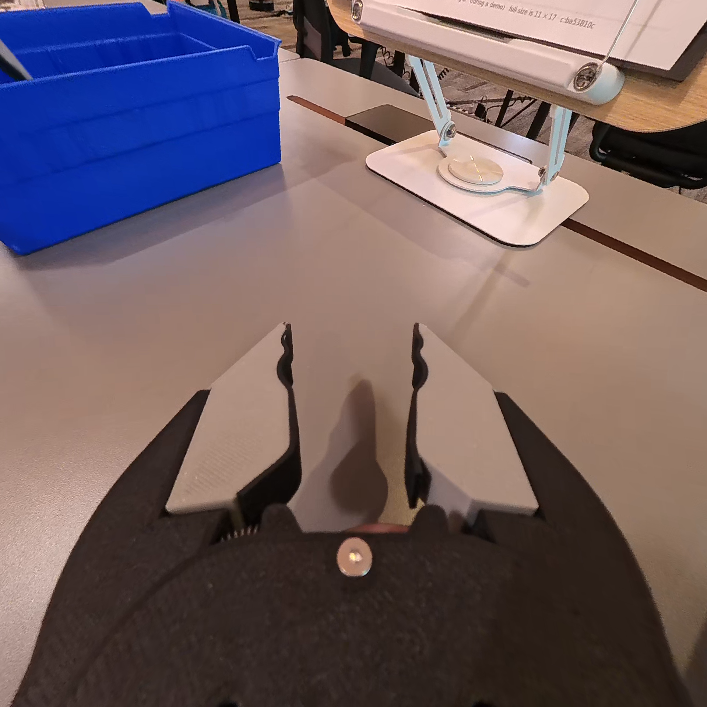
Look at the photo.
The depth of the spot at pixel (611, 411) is 7.5 inches.
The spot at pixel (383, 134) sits 16.3 inches from the camera.
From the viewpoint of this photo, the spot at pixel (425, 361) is 4.1 inches away.
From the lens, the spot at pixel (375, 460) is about 6.6 inches away.
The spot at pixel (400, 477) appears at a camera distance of 6.4 inches.
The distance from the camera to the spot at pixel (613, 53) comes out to 6.5 inches.
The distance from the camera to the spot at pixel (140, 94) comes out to 9.0 inches.
